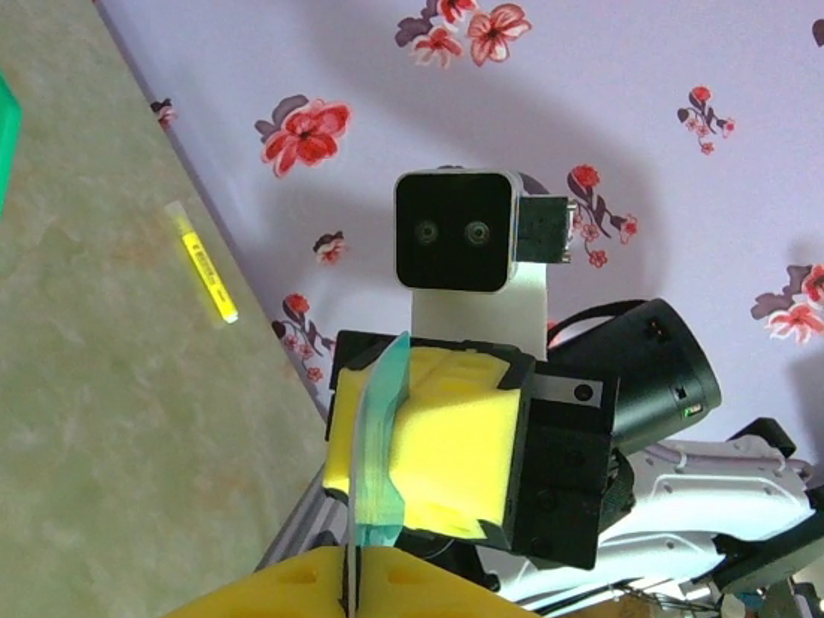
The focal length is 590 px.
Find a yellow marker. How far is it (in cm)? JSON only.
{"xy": [190, 240], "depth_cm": 59.5}
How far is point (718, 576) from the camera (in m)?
0.450
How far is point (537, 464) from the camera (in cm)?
19.6
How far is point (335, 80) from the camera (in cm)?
69.0
